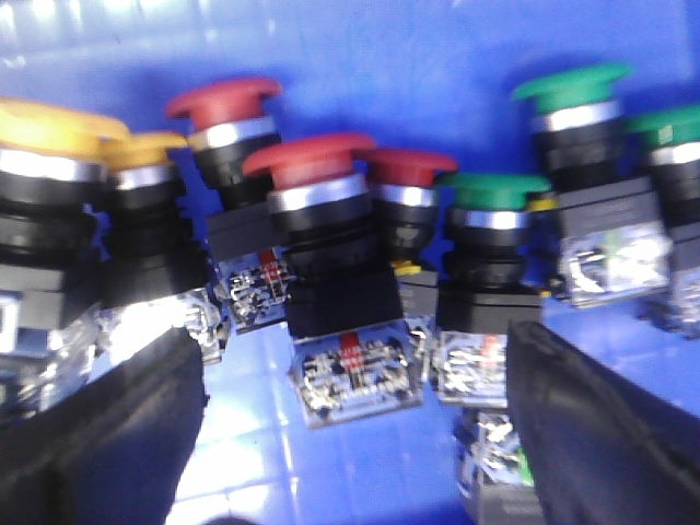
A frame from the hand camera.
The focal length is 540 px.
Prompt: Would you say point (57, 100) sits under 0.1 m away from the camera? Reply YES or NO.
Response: NO

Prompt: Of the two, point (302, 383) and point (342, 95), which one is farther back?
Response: Point (342, 95) is the farther one.

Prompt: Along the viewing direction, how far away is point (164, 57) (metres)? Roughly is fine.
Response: Maybe 0.17 m.

